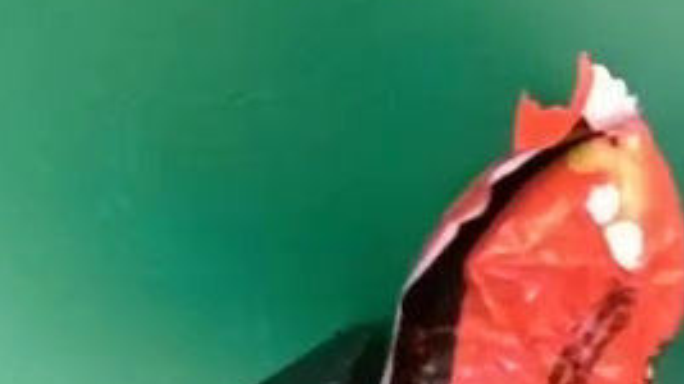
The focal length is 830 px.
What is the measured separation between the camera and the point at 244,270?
109 millimetres

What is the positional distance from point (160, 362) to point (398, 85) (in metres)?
0.047

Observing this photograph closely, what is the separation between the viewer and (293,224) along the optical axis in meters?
0.107

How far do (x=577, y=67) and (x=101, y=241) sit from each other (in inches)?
2.46

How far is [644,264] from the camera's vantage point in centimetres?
8.5

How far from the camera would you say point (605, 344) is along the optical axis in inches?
3.37

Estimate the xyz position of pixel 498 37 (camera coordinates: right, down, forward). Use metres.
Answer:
(0.019, -0.019, 0.099)

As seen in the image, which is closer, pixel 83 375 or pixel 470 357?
pixel 470 357

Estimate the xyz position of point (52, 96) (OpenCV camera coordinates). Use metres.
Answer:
(-0.033, -0.011, 0.106)

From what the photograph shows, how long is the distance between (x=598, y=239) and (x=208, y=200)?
4.8cm

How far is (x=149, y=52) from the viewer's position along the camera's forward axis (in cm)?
10.4

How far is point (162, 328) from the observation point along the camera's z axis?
4.42 inches

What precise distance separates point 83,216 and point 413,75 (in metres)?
0.044

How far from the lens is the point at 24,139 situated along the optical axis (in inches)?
4.22

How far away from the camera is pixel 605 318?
0.280ft

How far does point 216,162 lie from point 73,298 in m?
0.025

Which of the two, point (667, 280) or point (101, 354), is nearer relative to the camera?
point (667, 280)

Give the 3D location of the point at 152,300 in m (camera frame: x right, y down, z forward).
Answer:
(-0.023, 0.014, 0.111)

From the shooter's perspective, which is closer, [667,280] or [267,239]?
[667,280]

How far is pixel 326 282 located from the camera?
0.109 metres
